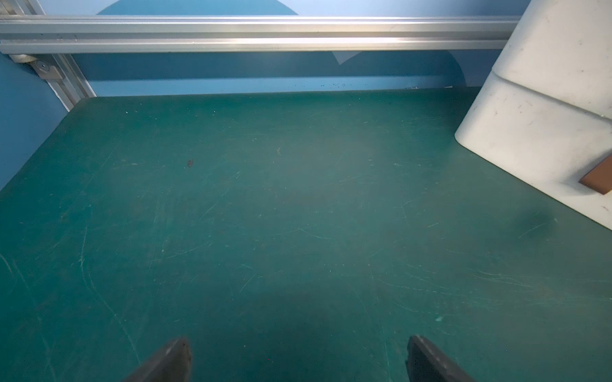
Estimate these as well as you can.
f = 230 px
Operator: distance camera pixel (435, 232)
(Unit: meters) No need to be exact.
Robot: approximately 0.21 m
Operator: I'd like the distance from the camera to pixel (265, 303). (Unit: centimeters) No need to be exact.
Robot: approximately 16 cm
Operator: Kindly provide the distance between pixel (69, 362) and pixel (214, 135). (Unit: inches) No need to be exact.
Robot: approximately 9 in
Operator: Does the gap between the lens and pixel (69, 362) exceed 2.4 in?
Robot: yes
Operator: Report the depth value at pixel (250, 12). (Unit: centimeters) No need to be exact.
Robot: approximately 33 cm
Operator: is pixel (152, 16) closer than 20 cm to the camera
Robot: no
